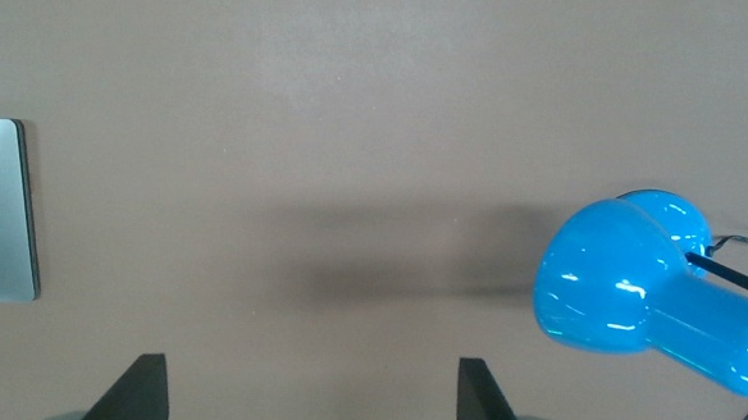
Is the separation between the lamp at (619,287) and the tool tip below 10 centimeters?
no

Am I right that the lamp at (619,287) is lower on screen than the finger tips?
no

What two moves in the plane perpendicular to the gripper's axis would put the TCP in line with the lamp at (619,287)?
18.4 centimeters right and 2.2 centimeters down

